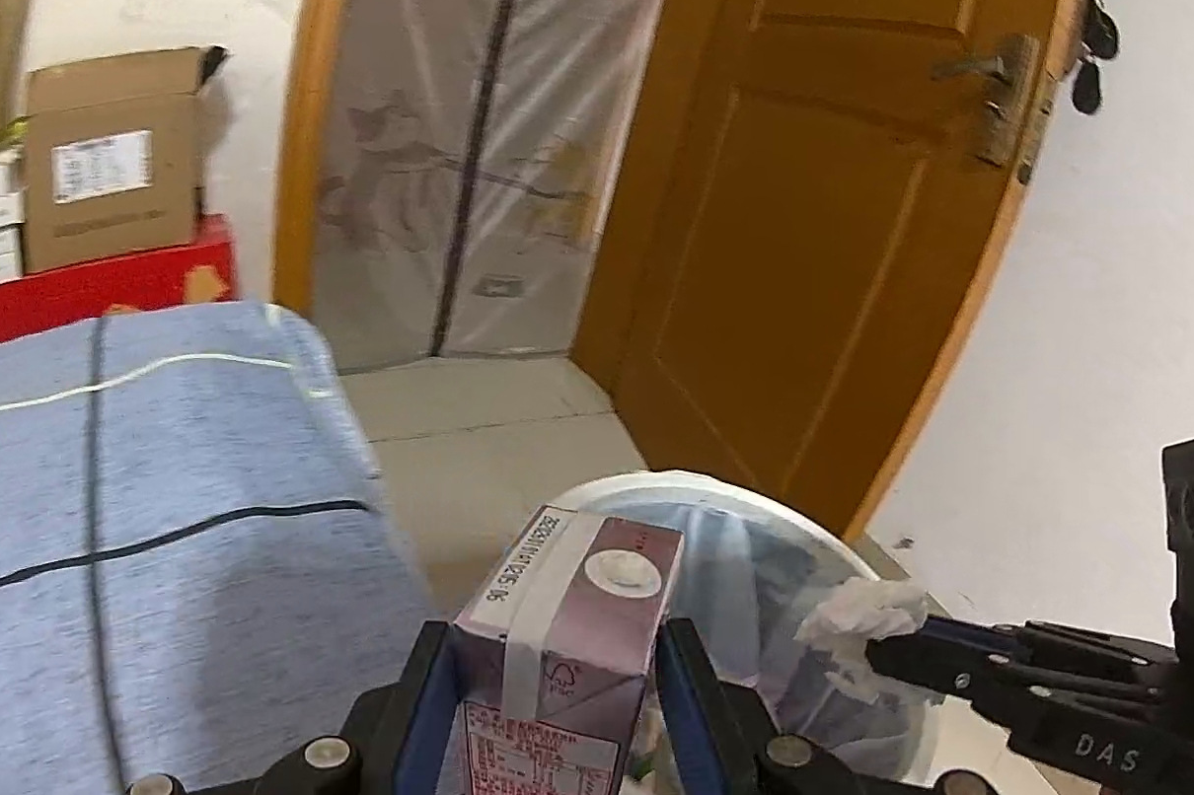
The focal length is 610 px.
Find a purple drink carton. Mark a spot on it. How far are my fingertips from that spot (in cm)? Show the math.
Where the fingertips would meet: pixel (559, 636), depth ≈ 13.1 cm
Purple drink carton: pixel (554, 641), depth ≈ 10.6 cm
Ahead = object depth − fingertip depth = 10.6 − 13.1 = -2.5 cm
Right of the fingertips ≈ -0.1 cm
Down from the fingertips ≈ -0.5 cm
Straight-line distance = √(ahead² + right² + down²) = √((-2.5)² + (-0.1)² + (-0.5)²) = 2.6 cm
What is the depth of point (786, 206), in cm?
87.7
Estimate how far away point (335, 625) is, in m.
0.235
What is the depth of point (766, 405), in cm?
95.8
